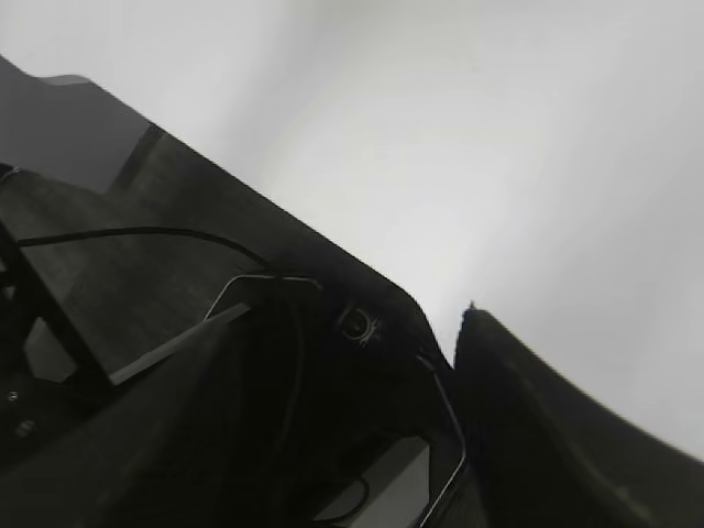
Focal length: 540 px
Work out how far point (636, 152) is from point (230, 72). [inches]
About 9.7 in.

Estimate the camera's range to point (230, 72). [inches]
About 13.9 in.

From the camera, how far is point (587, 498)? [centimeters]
About 6.1 cm.

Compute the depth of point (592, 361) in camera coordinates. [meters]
About 0.230 m.

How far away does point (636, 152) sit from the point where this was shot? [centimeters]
About 23.2 cm.

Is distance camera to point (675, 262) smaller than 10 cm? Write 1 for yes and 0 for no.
0

